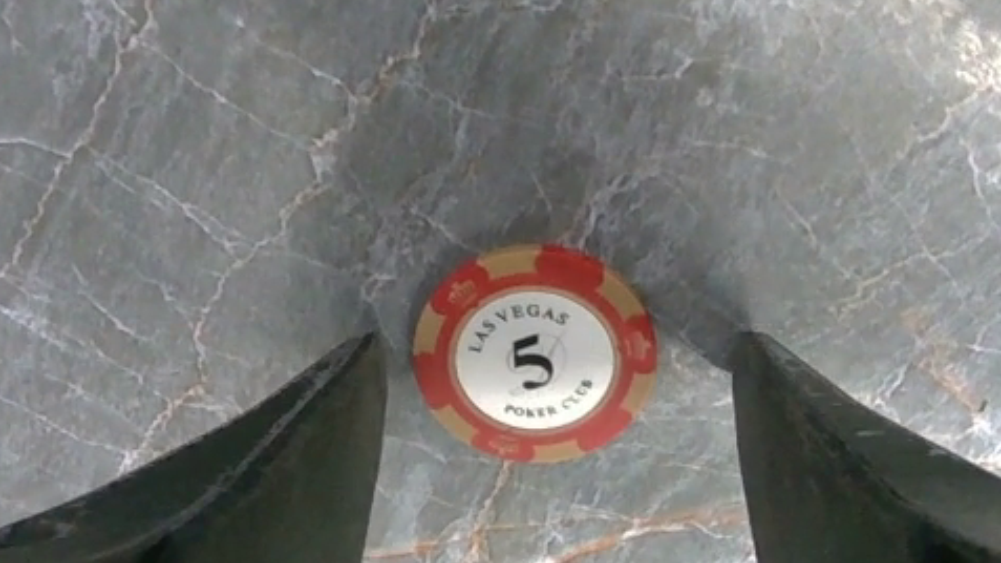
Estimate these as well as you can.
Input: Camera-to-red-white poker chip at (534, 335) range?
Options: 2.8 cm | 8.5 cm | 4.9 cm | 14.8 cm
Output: 14.8 cm
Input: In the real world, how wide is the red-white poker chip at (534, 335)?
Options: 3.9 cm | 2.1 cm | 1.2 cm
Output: 3.9 cm
